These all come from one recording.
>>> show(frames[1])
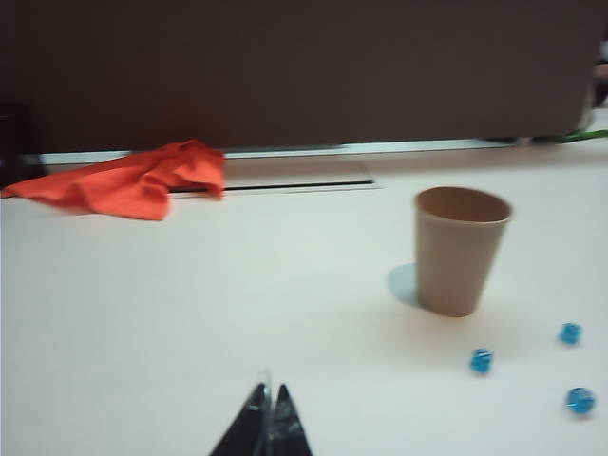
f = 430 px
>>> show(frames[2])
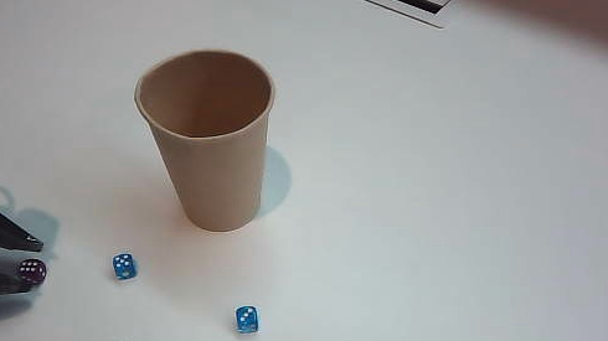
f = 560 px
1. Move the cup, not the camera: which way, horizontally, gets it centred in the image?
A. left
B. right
B
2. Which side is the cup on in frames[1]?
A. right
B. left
A
